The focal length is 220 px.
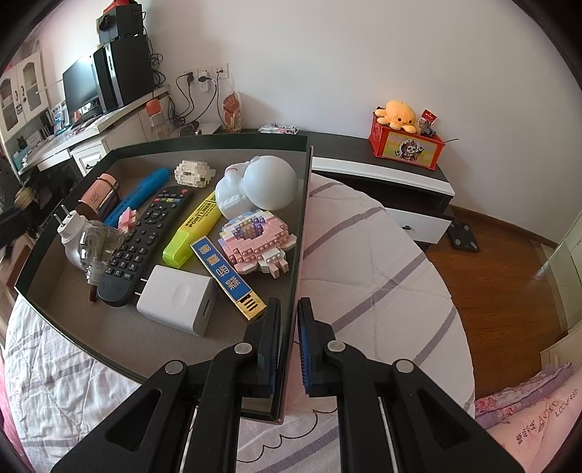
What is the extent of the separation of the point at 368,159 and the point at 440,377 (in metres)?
0.940

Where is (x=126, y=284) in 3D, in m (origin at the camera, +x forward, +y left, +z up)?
(0.141, 0.126, -0.028)

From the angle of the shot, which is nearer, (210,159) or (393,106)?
(210,159)

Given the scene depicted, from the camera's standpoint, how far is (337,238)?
0.192m

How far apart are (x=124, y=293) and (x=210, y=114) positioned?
119.8cm

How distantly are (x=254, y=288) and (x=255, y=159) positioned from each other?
0.097 metres

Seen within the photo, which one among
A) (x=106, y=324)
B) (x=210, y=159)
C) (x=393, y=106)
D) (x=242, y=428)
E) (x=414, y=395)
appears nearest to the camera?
(x=414, y=395)

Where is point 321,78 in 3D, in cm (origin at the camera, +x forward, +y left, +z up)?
(81.6, -16.4, 79.7)

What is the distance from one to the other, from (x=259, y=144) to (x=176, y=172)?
99mm

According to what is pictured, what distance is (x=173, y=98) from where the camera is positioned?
3.005 feet

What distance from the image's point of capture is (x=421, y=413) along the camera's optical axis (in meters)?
0.042

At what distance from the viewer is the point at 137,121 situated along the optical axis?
29.42 inches

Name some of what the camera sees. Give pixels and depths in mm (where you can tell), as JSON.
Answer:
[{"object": "tray", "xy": [300, 203]}, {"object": "white quilted cloth", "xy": [367, 255], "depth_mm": 181}]

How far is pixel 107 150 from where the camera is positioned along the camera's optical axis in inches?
24.90

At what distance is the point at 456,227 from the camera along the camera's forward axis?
3.833 feet

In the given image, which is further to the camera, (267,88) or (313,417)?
(267,88)

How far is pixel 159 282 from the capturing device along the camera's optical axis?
0.457 feet

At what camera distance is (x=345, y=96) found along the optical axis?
2.850 feet
